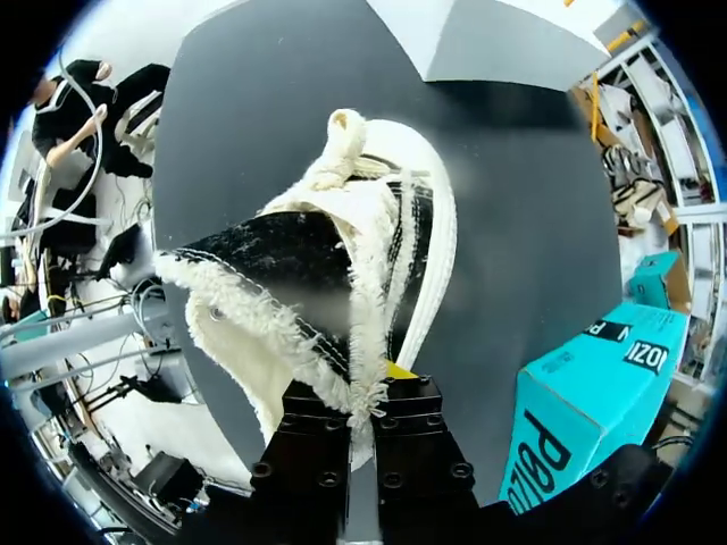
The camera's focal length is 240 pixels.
How far into the scene is point (x=458, y=246), counting from the camera (centimeters)?
Answer:
roughly 23 cm
Of the two, point (x=173, y=318) and point (x=182, y=383), which is closest to the camera?
Answer:
point (x=173, y=318)
What is the distance between the camera and point (x=386, y=85) (centimeters)?
Answer:
roughly 21 cm
Distance of point (x=561, y=258) from camera < 35 cm?
Answer:
yes
